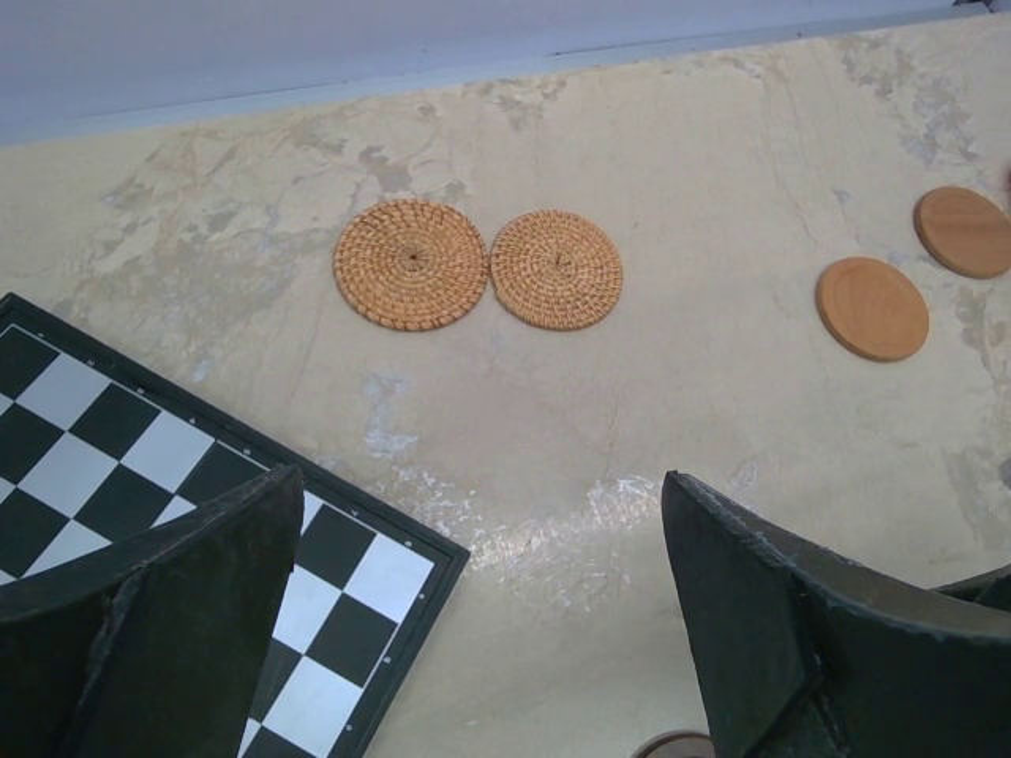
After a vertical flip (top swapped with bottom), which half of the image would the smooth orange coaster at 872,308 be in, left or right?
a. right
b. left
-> a
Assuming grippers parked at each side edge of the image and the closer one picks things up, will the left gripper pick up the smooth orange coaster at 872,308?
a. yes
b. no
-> b
